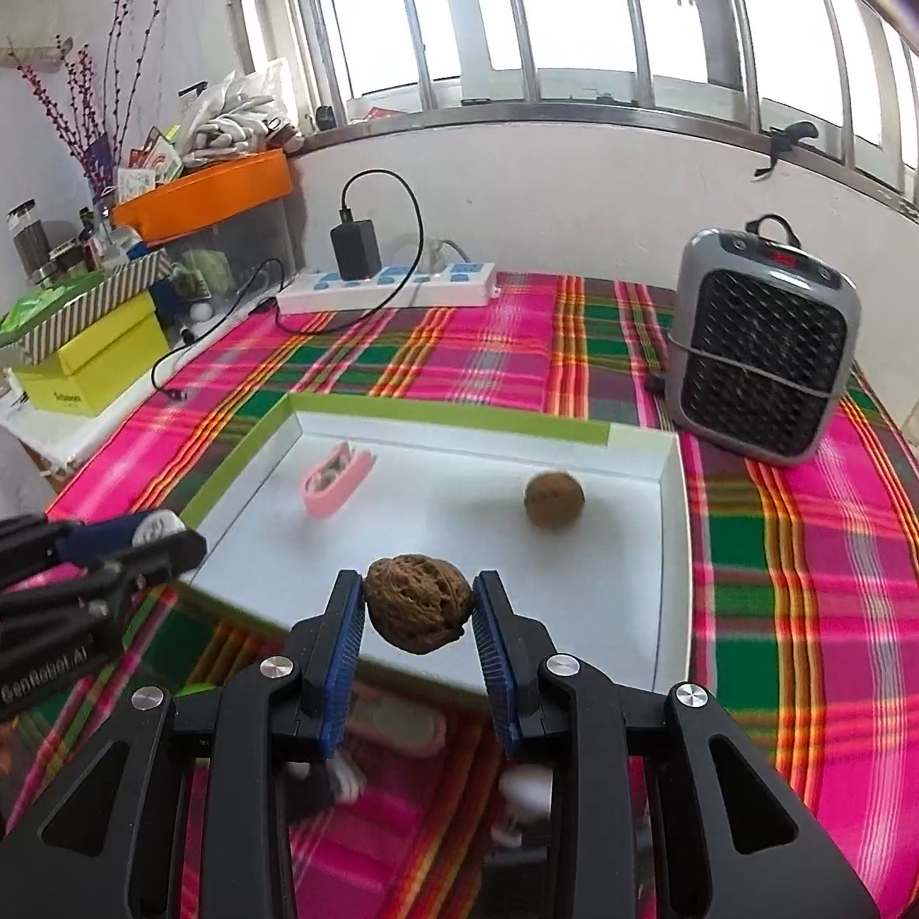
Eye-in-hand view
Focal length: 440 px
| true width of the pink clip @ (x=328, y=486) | 25 mm. |
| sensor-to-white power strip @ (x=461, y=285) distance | 405 mm. |
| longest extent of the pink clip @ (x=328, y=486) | 46 mm. |
